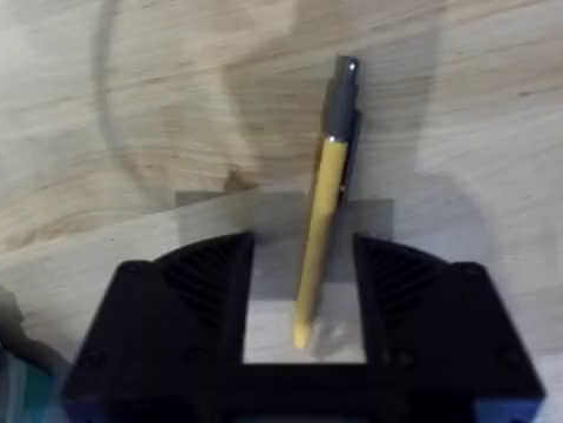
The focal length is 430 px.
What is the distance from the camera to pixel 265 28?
0.170 meters

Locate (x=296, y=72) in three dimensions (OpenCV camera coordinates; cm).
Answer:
(0.6, -5.7, 17.6)

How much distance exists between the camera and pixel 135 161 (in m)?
0.195

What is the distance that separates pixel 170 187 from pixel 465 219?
138mm

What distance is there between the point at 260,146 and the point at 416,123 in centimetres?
6.8

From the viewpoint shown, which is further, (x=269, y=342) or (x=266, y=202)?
(x=269, y=342)

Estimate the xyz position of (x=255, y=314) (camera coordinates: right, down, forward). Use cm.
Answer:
(-1.4, 5.4, 22.7)

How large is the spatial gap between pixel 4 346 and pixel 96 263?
80 millimetres

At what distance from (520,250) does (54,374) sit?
0.259 meters

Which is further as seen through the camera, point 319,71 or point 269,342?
point 269,342

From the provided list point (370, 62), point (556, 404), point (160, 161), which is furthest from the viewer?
point (556, 404)

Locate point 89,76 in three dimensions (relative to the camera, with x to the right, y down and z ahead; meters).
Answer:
(-0.080, -0.056, 0.181)

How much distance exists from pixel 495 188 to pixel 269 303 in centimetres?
12.3

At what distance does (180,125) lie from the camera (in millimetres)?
187

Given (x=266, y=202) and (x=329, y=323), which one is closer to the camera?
(x=266, y=202)

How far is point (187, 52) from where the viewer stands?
17.5cm

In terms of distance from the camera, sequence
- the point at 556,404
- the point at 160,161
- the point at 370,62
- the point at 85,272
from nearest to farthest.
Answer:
1. the point at 370,62
2. the point at 160,161
3. the point at 85,272
4. the point at 556,404

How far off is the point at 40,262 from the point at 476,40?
0.226 meters

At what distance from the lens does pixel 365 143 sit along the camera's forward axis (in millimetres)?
186

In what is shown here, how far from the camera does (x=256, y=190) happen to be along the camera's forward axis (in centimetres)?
19.8

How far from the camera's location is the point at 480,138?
183 millimetres

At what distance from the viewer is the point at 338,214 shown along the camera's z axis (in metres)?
0.198

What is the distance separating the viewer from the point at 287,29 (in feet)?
0.556
